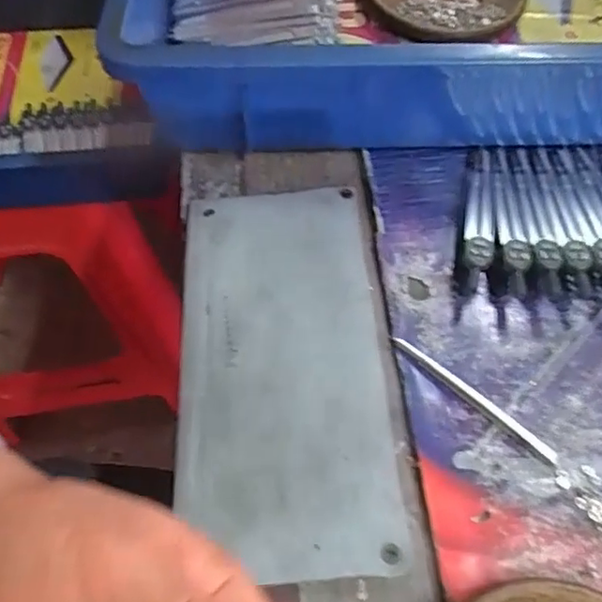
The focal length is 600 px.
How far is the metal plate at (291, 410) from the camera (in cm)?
28.7
